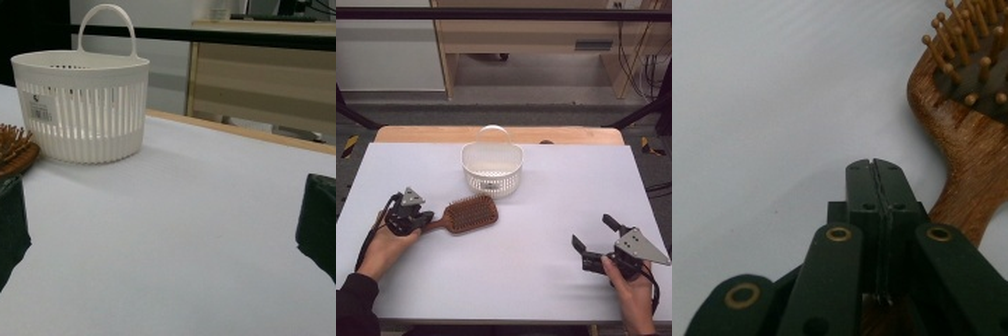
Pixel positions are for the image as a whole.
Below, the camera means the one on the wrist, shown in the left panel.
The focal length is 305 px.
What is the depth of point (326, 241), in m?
0.08
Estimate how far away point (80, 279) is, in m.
0.19
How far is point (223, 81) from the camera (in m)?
1.42
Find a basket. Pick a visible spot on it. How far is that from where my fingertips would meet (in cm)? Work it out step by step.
Where the fingertips would meet: at (158, 185), depth ≈ 11.2 cm
Basket: at (80, 105), depth ≈ 29.5 cm
Forward = object depth - fingertip depth = 29.5 - 11.2 = 18.3 cm
Right of the fingertips ≈ -6.1 cm
Down from the fingertips ≈ -6.7 cm
Total distance = √(forward² + right² + down²) = √(18.3² + (-6.1)² + (-6.7)²) = 20.4 cm
